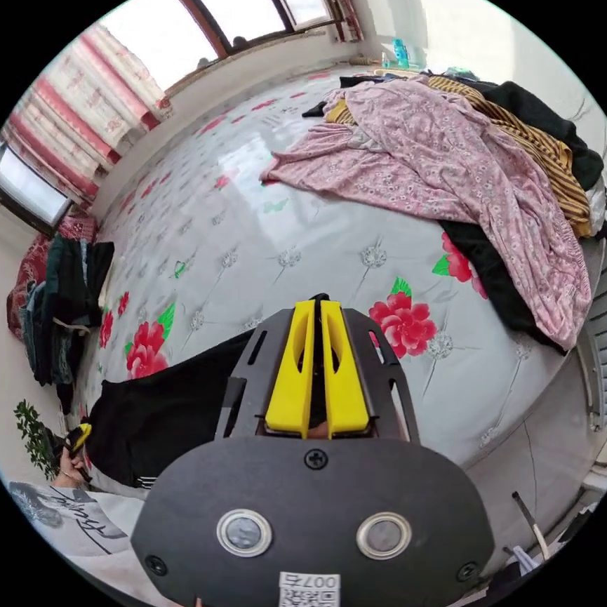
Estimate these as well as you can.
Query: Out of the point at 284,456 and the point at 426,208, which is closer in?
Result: point at 284,456
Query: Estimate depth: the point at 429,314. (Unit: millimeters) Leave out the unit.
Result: 192
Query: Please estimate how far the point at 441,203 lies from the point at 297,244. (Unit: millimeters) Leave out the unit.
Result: 217
